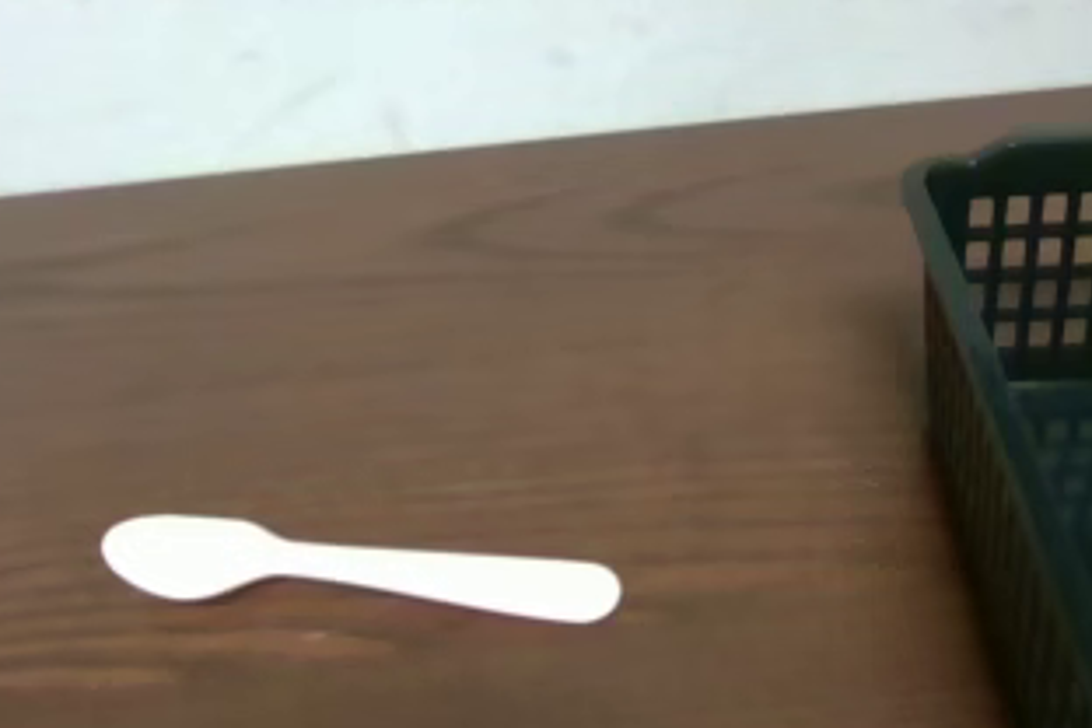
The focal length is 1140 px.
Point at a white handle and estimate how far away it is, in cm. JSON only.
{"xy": [505, 586], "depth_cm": 33.7}
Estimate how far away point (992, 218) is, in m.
0.37
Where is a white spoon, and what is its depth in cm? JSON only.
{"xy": [187, 558], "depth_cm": 35.5}
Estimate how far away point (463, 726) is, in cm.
30.1
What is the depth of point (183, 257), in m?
0.52
